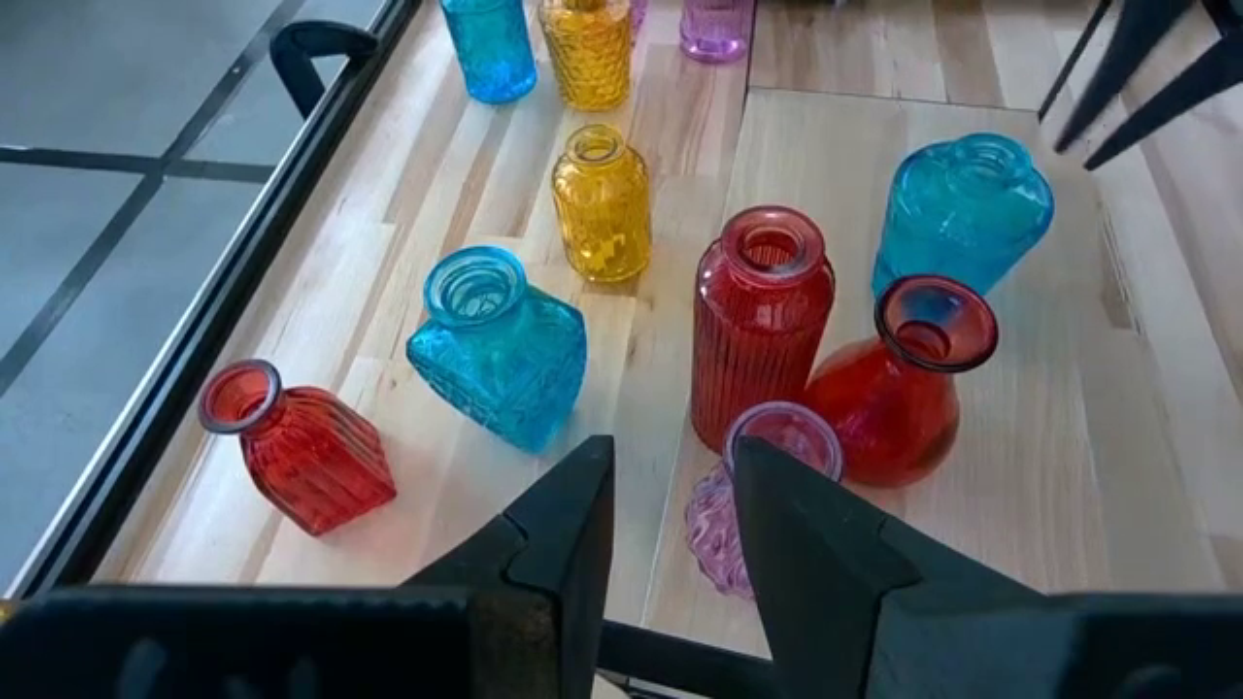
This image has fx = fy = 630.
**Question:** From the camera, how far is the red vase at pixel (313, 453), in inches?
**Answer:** It's about 12.1 inches away.

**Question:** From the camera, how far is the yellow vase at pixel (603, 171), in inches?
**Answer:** It's about 14.4 inches away.

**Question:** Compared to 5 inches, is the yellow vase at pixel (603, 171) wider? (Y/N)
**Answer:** N.

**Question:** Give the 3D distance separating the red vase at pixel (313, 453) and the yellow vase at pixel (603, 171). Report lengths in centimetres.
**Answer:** My estimate is 21.6 centimetres.

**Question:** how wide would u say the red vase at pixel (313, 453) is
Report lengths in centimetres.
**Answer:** It measures about 5.5 centimetres.

